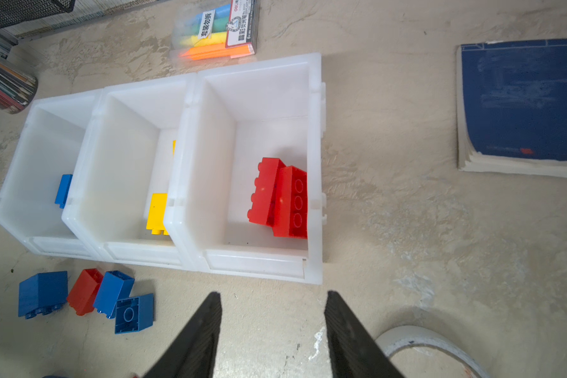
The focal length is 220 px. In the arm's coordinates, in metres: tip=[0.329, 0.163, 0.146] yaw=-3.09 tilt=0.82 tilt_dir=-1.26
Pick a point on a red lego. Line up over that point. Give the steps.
Red lego: at (81, 297)
Going straight down, the gripper lands at: (302, 283)
Offset right in the image ≈ -0.275 m
Offset up in the image ≈ -0.021 m
Image right, in the arm's axes = (cos(yaw), sin(yaw)) = (cos(-3.09), sin(-3.09)) = (-0.999, -0.052)
Image up, in the arm's axes = (-sin(yaw), cos(yaw)) = (0.052, -0.999)
Move = offset right × image right + offset up × image up = -0.275 × (-0.999, -0.052) + (-0.021) × (0.052, -0.999) = (0.274, 0.035) m
Goal = tip + move = (0.329, 0.163) + (0.274, 0.035) = (0.603, 0.198) m
Distance to move = √(0.274² + 0.035²) = 0.276 m
Lined up before the move (within 0.02 m)? 0.276 ≥ 0.02, so no
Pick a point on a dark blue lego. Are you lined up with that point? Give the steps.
Dark blue lego: at (117, 283)
Going straight down, the gripper lands at: (302, 283)
Offset right in the image ≈ -0.223 m
Offset up in the image ≈ -0.005 m
Image right, in the arm's axes = (cos(yaw), sin(yaw)) = (cos(-3.09), sin(-3.09)) = (-0.999, -0.052)
Image up, in the arm's axes = (-sin(yaw), cos(yaw)) = (0.052, -0.999)
Move = offset right × image right + offset up × image up = -0.223 × (-0.999, -0.052) + (-0.005) × (0.052, -0.999) = (0.223, 0.017) m
Goal = tip + move = (0.329, 0.163) + (0.223, 0.017) = (0.552, 0.180) m
Distance to move = √(0.223² + 0.017²) = 0.224 m
Lined up (within 0.02 m)? 0.224 ≥ 0.02, so no
